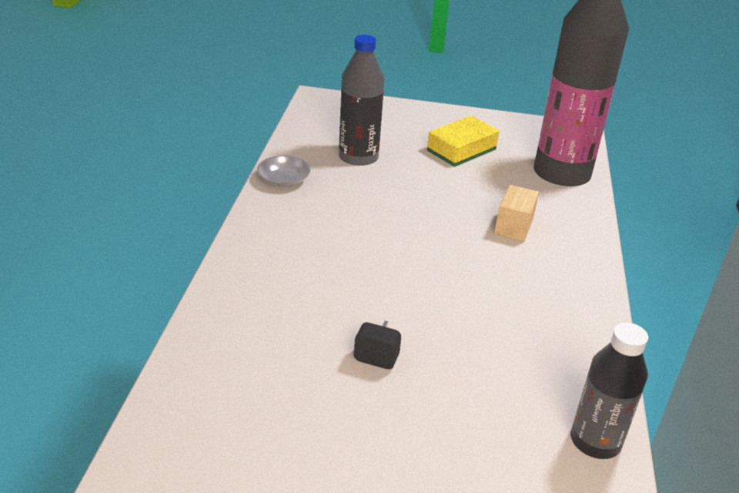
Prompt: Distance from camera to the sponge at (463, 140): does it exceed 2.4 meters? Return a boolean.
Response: false

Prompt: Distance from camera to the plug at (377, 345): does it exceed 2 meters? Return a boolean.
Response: false

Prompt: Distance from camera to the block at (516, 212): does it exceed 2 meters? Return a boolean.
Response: false

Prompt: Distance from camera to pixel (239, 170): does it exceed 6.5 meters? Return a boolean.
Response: false

